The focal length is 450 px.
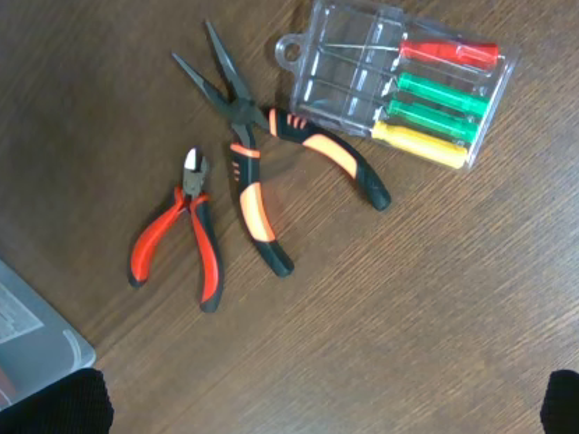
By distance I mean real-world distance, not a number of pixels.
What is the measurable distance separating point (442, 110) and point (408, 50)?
0.040 meters

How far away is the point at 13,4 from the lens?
0.342 meters

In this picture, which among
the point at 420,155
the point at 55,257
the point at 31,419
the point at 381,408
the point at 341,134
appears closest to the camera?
the point at 31,419

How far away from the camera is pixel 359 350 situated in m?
0.304

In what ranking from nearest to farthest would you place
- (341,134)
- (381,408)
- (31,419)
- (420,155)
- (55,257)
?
(31,419) < (420,155) < (341,134) < (381,408) < (55,257)

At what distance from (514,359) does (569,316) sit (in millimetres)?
43

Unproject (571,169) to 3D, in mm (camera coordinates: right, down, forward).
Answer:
(163, -27, 249)

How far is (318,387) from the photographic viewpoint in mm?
317

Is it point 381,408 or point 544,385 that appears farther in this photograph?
point 381,408

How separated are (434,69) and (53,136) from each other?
274 millimetres

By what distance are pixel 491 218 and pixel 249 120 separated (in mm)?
161

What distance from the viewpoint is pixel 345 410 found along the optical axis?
31.3 cm

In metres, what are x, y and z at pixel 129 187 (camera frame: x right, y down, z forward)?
(-0.115, -0.021, 0.336)

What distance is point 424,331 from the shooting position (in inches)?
11.35

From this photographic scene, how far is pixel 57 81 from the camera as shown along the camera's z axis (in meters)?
0.341

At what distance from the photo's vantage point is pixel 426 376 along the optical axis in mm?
293

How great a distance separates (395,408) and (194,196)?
0.199 metres

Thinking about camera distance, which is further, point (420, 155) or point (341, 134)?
point (341, 134)

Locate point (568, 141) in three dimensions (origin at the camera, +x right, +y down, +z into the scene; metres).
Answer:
(0.160, -0.043, 0.247)

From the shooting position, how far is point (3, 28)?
347 mm

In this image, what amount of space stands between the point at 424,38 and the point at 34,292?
0.344m

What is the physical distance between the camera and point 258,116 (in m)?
0.287
